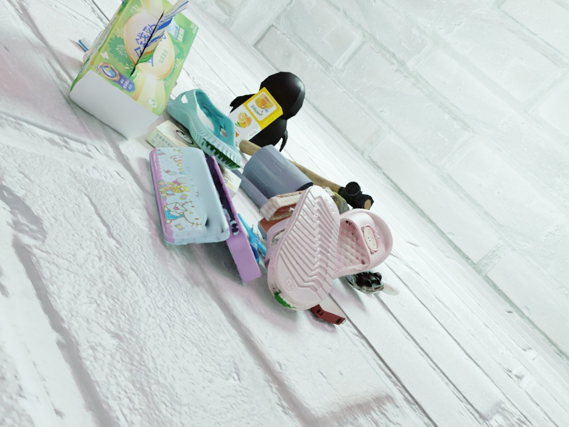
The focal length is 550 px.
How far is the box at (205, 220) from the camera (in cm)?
69.2
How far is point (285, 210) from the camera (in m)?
0.835
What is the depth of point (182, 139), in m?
0.827
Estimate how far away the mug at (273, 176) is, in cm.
97.9
